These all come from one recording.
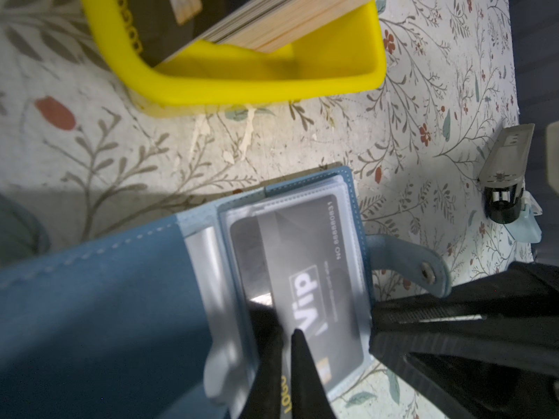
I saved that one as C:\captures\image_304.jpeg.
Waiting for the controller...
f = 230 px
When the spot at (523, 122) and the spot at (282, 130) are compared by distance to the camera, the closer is the spot at (282, 130).
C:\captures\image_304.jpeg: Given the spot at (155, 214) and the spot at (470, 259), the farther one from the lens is the spot at (470, 259).
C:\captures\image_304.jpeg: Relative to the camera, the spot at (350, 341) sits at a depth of 110 millimeters.
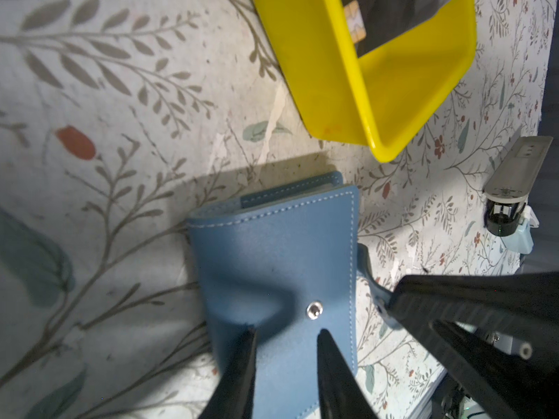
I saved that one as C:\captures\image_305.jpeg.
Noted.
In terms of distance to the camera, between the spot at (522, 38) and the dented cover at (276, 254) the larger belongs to the spot at (522, 38).
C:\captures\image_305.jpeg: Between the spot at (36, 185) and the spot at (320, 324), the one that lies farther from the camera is the spot at (320, 324).
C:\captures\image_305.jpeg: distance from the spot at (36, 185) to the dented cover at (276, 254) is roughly 71 millimeters
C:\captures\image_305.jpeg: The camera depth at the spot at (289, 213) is 85 millimeters.
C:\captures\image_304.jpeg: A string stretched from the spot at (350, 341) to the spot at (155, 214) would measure 99 millimeters.
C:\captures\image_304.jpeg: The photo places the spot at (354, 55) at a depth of 95 millimeters.
